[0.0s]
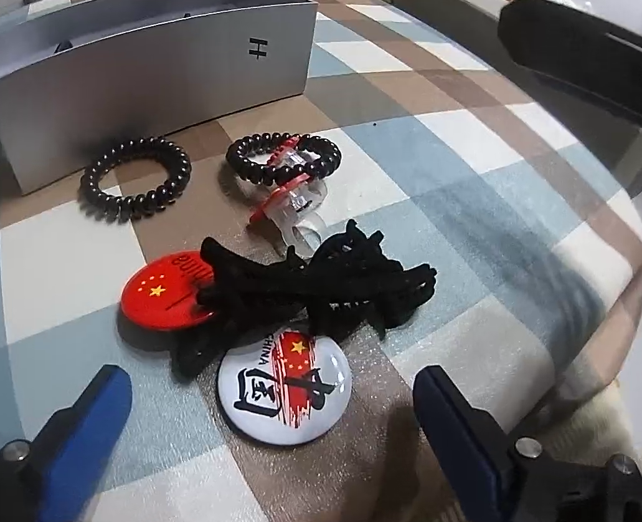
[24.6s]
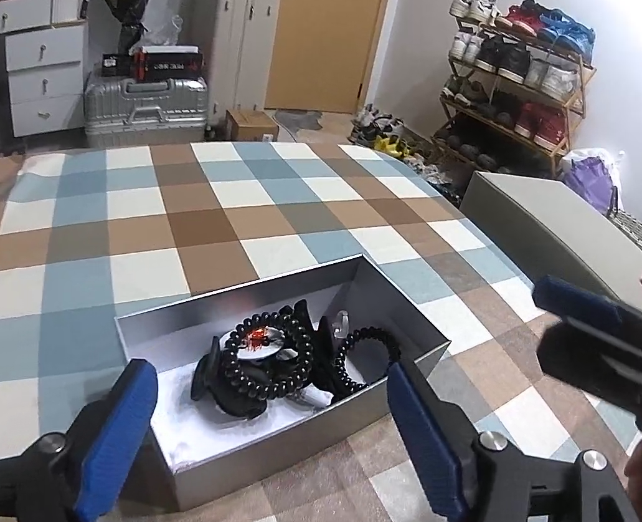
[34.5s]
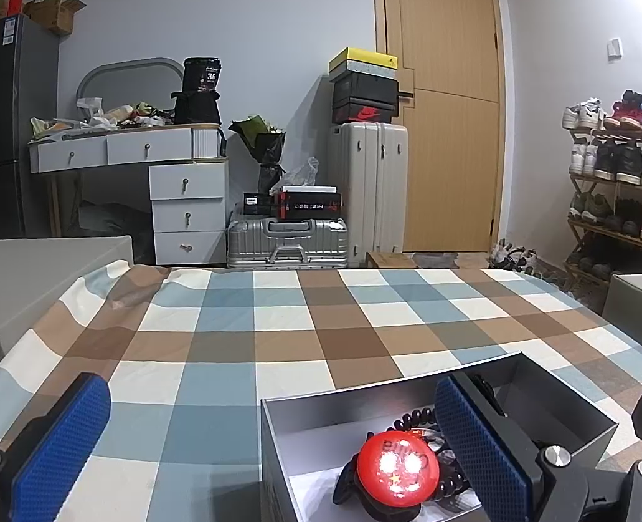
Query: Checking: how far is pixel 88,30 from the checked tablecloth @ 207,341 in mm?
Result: 2266
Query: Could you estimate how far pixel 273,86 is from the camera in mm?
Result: 1961
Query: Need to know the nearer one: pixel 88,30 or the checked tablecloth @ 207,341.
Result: checked tablecloth @ 207,341
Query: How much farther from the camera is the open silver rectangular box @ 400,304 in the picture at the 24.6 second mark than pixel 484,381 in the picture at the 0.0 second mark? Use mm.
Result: 130
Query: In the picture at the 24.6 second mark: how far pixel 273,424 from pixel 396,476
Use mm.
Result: 88
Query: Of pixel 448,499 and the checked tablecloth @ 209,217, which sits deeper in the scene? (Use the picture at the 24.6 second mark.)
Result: checked tablecloth @ 209,217
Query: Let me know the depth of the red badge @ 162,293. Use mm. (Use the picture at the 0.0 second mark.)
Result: 117
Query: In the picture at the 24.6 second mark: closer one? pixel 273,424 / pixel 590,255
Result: pixel 273,424
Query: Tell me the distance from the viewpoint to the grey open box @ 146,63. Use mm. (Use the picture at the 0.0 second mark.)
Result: 148
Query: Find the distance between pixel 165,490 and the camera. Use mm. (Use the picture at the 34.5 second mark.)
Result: 182
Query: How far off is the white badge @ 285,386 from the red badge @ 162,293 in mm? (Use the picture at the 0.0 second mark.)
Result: 50
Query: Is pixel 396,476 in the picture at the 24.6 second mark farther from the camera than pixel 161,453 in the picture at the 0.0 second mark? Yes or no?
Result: Yes
